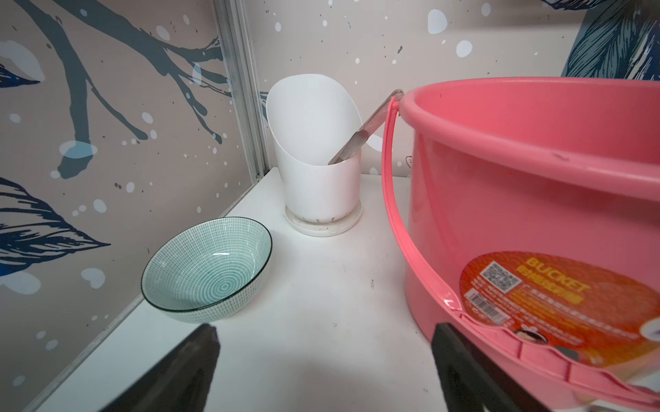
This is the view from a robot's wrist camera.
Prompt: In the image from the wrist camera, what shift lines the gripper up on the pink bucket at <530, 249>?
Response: Right 3.6 inches and up 0.9 inches

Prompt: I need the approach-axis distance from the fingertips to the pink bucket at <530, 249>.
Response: ~0.8 inches

